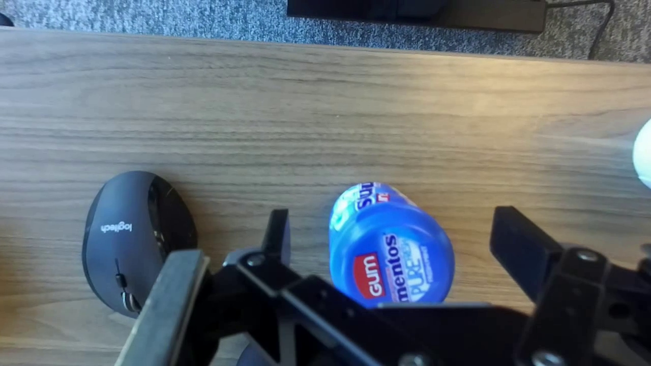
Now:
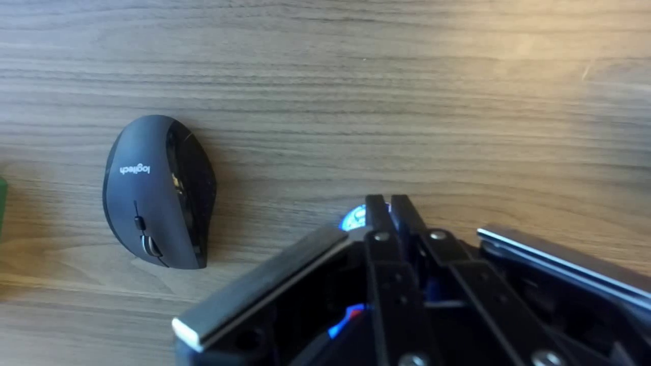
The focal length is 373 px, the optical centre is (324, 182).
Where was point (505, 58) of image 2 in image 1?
[465, 115]
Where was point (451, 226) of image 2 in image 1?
hidden
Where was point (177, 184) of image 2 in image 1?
[157, 236]
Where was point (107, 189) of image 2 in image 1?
[86, 247]
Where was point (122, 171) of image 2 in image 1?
[103, 229]
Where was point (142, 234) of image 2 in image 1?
[123, 291]
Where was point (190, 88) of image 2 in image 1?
[171, 144]
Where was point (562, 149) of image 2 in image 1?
[519, 195]
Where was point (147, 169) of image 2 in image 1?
[129, 226]
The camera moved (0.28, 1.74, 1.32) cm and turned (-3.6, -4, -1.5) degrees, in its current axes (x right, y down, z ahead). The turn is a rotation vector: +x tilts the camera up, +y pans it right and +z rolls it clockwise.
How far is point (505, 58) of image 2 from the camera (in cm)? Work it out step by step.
In image 1: (465, 115)
Lens distortion: small
With the camera's turn undone = (465, 115) rotated by (3.6, 4, 1.5) degrees = (500, 92)
Disparity in y = 92 − 58 = 34 px
Pixels from centre = 92 − 182 = -90 px
Depth = (focal length × move down − pixels from centre × move ahead) ÷ disparity = (373 × 1.74 − (-90) × 1.32) ÷ 34 = (649.02 − (-118.8)) ÷ 34 = 767.82 ÷ 34 = 22.6 cm
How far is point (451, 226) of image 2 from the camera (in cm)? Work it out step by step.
In image 1: hidden, so can't triangulate
Estimated depth ≈ 25.0 cm
